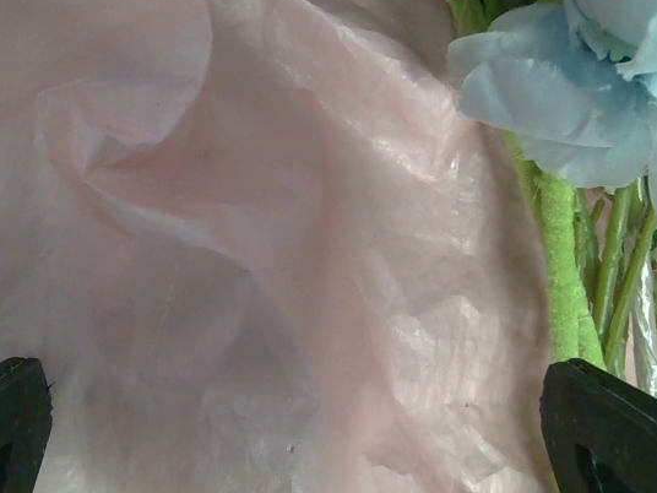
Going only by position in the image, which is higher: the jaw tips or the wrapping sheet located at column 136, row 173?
The wrapping sheet located at column 136, row 173 is higher in the image.
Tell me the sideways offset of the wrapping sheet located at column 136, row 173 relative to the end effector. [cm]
Roughly 3.3 centimetres left.
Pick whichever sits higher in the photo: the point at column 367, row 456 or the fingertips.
In the photo, the fingertips appear higher than the point at column 367, row 456.
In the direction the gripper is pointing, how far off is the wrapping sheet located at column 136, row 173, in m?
0.029 metres in the pointing direction.
